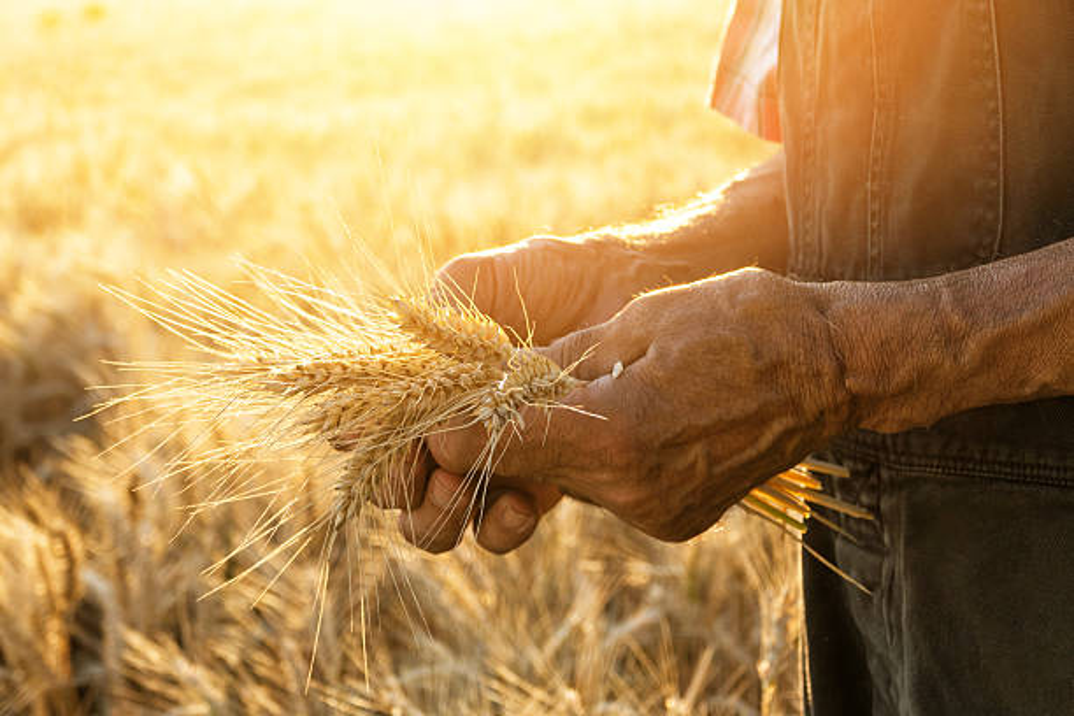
**Question:** At what distance from the camera does the bundle of wheat at (x=364, y=390) appear?
**Answer:** 56.7cm

**Question:** Please estimate how far pixel (x=1052, y=587) lies from the bundle of wheat at (x=364, y=390).
**Answer:** 27.1cm

**Question:** what is distance of pixel (x=753, y=181) to the camera
**Answer:** 68.4cm

**Question:** Estimate the camera's range to pixel (x=1009, y=25).
**Answer:** 54.0cm

**Question:** From this vantage point, how far off is pixel (x=1052, y=587)?
**Answer:** 53.9cm

